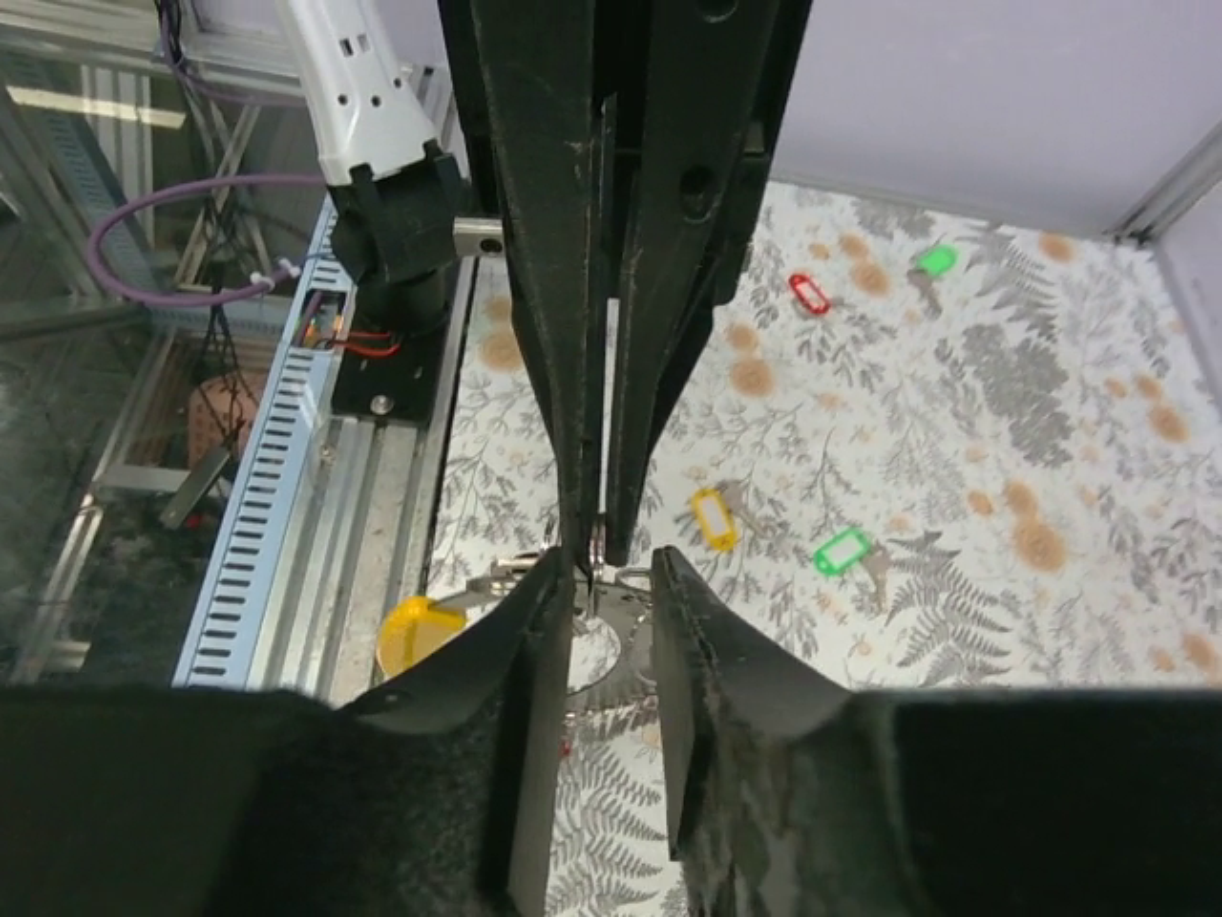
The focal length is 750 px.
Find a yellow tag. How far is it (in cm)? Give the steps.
Pixel: (711, 511)
Opposite edges: (702, 489), (727, 549)
Size in pixels = sqrt((727 - 702)^2 + (549 - 489)^2) = 65 px
Physical size: about 4.8 cm
Depth = focal length * physical size / size in pixels = 750 * 4.8 / 65 = 55.4 cm
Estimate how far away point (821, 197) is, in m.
0.738
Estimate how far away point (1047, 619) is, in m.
0.559
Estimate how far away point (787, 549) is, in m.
0.548
